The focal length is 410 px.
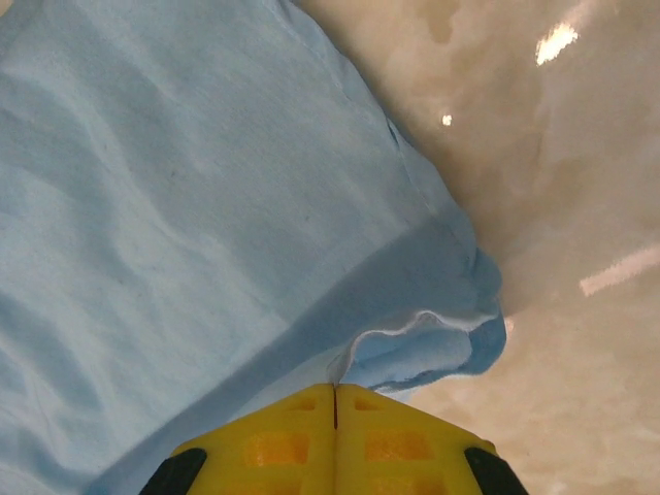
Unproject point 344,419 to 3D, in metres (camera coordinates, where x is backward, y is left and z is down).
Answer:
(-0.073, -0.003, 0.030)

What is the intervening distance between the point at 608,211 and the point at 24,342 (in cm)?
30.8

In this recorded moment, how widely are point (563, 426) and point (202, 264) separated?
0.170 m

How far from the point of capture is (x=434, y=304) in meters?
0.157

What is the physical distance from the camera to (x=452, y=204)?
0.473ft

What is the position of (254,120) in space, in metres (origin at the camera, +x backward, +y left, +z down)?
(-0.156, 0.029, -0.051)

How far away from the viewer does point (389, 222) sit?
0.155m

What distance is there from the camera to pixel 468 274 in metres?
0.150

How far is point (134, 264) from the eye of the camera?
0.201m

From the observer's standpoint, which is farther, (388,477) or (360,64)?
(360,64)

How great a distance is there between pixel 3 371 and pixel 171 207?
0.189 metres

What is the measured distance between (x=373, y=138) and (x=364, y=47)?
0.030m

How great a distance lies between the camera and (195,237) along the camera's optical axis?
7.18 inches

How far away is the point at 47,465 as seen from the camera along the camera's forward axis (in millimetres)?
291

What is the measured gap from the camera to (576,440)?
0.548 ft

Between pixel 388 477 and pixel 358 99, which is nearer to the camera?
pixel 388 477

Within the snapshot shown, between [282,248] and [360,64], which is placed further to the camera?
[282,248]

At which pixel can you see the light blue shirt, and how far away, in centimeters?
[185,206], 17.8 centimeters
